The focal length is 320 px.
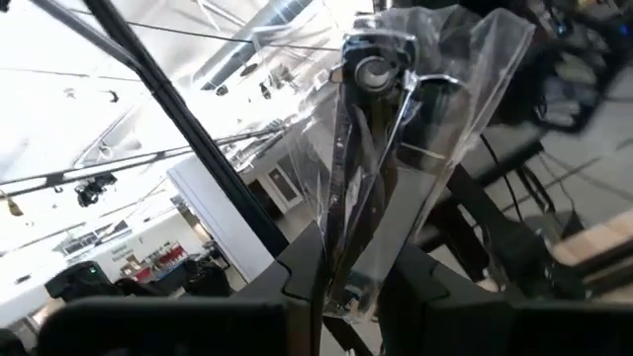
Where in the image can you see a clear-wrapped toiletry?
[397, 129]

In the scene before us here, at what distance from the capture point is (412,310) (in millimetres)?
65

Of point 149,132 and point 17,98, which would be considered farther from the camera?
point 149,132

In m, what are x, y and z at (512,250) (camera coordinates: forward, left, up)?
(0.552, -0.339, -0.122)

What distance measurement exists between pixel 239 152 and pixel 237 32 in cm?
193.5

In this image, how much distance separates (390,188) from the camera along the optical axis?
0.243 ft

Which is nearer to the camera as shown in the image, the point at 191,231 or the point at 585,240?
the point at 585,240

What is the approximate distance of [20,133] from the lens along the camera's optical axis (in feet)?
9.601

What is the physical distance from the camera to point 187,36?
3.335m

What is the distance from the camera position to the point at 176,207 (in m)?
5.156

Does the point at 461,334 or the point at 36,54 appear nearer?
the point at 461,334

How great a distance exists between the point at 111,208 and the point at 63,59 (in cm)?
277.0

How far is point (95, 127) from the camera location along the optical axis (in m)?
3.601

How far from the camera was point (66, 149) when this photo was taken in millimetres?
3527

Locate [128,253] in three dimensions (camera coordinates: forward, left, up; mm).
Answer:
(4964, 2941, -1145)

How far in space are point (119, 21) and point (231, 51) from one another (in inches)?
128.94

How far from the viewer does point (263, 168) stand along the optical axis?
5.261m

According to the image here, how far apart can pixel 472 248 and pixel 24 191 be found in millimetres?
2845
